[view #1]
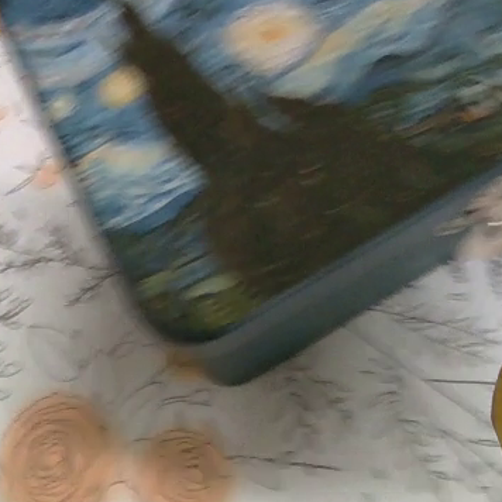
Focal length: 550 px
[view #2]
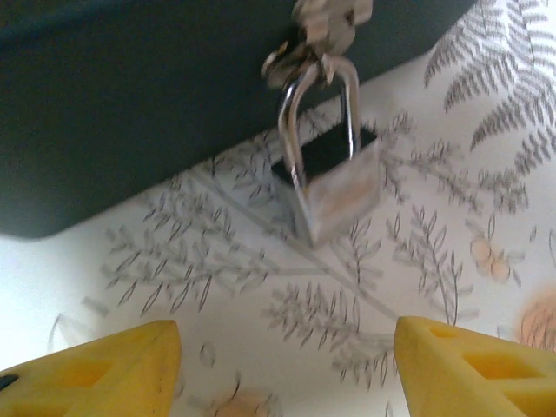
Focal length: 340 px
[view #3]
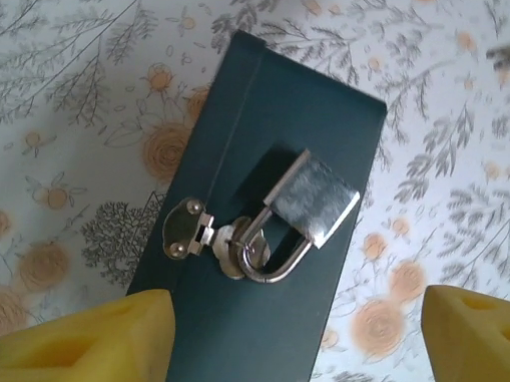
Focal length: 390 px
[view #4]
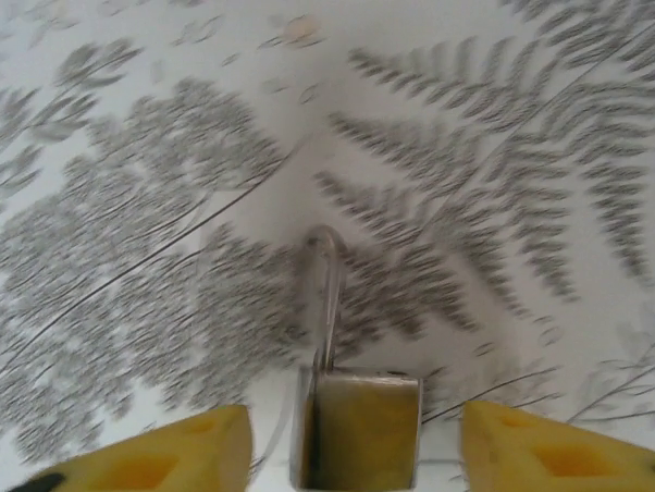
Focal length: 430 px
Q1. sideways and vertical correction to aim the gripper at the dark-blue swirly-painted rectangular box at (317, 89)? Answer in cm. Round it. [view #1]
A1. 2 to the right, 4 up

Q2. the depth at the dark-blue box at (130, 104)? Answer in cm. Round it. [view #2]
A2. 6

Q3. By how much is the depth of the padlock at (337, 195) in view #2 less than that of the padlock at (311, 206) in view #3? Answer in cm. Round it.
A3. 5

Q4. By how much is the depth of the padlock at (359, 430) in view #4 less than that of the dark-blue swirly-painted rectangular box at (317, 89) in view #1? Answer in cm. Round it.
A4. 3

